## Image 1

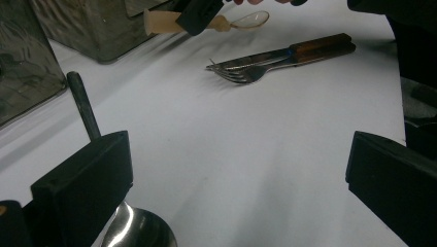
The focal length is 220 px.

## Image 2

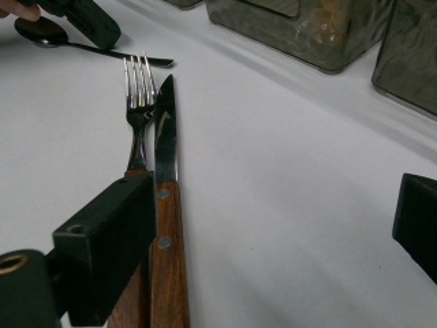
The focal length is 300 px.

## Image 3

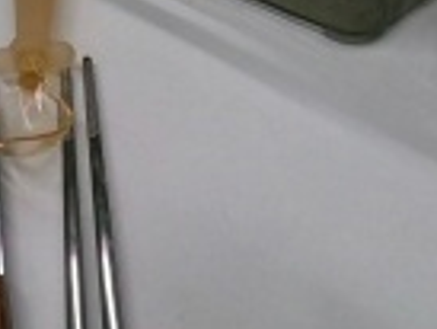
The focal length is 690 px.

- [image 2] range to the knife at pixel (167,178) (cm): 16.5
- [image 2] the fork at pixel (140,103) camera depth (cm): 21.9
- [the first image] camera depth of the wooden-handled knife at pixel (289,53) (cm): 24.7
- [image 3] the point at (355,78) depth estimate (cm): 22.2
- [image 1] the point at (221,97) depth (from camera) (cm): 19.6
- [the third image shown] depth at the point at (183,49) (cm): 23.3
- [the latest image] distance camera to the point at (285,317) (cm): 16.1
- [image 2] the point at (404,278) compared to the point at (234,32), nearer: point at (404,278)
